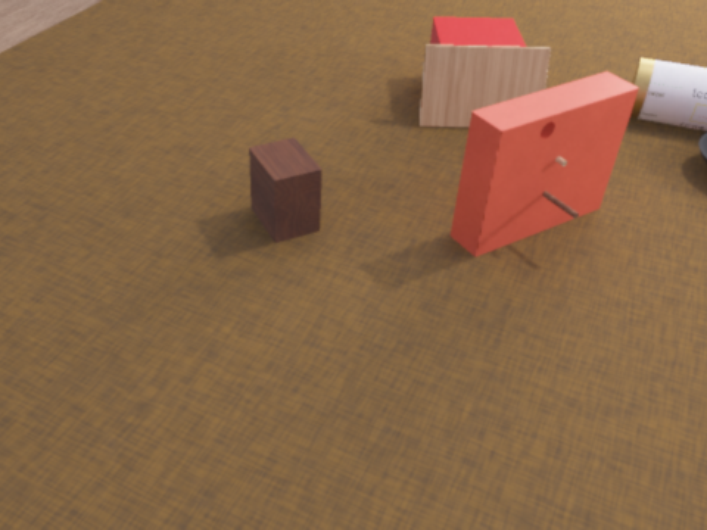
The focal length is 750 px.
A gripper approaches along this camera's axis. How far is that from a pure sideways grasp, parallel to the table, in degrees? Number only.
40
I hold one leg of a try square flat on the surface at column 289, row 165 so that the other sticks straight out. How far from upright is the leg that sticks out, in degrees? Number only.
0
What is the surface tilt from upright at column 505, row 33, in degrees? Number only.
90
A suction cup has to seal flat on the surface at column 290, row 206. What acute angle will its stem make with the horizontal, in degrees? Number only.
0
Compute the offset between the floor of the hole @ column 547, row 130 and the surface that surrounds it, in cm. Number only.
0.9
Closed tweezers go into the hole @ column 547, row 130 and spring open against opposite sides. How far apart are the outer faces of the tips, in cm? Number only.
1.5
